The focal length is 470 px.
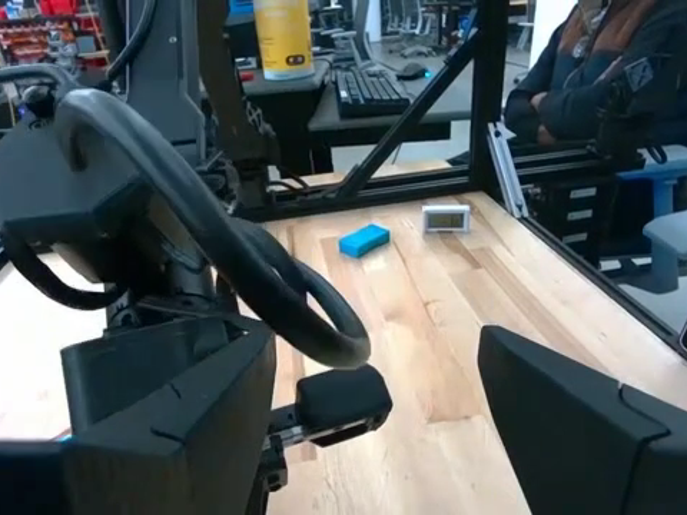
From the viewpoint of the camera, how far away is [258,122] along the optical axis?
64.4cm

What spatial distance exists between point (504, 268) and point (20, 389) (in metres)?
0.51

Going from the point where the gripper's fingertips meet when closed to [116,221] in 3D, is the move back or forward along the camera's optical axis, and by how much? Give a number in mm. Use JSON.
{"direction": "forward", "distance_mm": 56}

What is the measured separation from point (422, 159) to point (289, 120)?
0.30 metres

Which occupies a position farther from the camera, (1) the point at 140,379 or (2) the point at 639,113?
(2) the point at 639,113

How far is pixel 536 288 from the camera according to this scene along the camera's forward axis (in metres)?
0.50

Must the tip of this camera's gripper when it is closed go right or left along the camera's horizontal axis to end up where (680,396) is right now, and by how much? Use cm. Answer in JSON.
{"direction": "right", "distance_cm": 25.2}

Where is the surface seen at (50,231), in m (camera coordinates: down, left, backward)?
(-0.009, 0.103, -0.161)

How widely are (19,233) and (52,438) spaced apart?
0.28 meters

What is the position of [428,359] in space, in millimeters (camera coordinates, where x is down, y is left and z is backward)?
(91, -76, -414)

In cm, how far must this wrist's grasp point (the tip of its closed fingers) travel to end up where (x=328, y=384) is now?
10.1

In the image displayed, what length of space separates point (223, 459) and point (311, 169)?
0.99 metres

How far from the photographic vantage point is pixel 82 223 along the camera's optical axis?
160mm

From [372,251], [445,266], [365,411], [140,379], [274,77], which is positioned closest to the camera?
[140,379]

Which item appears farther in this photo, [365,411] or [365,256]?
[365,256]

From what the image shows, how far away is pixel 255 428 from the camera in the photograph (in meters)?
0.09

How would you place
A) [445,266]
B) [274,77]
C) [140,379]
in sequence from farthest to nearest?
[274,77] > [445,266] > [140,379]

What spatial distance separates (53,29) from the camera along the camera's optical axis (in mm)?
4612

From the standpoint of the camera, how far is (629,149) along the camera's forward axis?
75.3 cm

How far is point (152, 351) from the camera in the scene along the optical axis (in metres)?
0.15

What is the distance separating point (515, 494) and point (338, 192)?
0.50 metres

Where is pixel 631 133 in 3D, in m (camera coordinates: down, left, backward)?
(-0.199, -0.463, -0.745)

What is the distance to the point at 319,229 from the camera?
667mm

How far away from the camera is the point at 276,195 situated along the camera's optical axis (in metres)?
0.74

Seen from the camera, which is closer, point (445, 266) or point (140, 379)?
point (140, 379)

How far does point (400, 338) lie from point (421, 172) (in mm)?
410

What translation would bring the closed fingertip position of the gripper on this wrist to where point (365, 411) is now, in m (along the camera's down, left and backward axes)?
(0.046, -0.001, -0.089)
